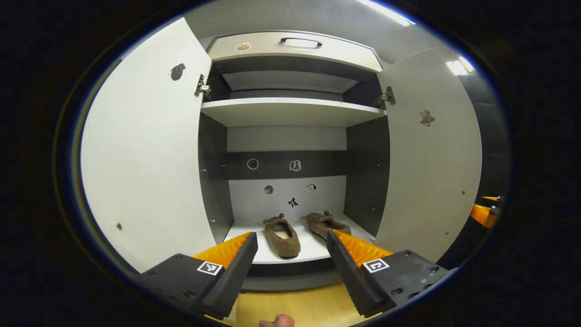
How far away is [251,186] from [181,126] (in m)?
0.39

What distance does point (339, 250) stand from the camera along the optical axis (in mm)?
100

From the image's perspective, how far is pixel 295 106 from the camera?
32.4cm

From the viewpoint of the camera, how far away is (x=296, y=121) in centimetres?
48.7

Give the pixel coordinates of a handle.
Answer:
[299,42]

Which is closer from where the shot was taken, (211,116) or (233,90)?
(211,116)

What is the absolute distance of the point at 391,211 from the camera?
0.30 meters

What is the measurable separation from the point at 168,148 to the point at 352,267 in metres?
0.26

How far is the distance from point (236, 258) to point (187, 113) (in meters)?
0.27

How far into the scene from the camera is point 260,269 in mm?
426

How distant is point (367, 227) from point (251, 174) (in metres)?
0.48

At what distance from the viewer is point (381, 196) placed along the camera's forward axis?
0.36 m

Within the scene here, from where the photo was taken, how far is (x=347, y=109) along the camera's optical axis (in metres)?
0.33

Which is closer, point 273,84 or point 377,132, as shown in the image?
point 377,132

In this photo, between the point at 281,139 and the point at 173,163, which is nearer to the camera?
the point at 173,163

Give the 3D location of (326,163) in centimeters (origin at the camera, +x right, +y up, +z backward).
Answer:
(15.0, 0.6, -58.4)

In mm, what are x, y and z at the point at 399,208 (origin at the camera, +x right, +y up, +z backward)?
(276, -124, -275)

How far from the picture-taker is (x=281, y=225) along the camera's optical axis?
430 millimetres
